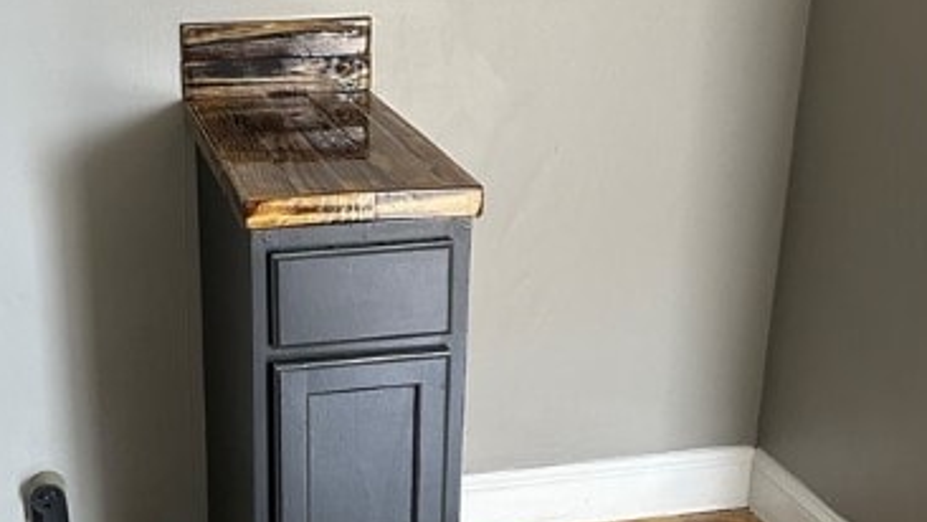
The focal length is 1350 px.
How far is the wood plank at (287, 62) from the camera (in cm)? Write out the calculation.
Endpoints: (179, 60), (373, 55)
Actual size ~ 33.1 cm
Size in pixels = sqrt((373 - 179)**2 + (60 - 55)**2) = 194 px
Depth = focal length * actual size / size in pixels = 1350 * 33.1 / 194 = 230.3 cm
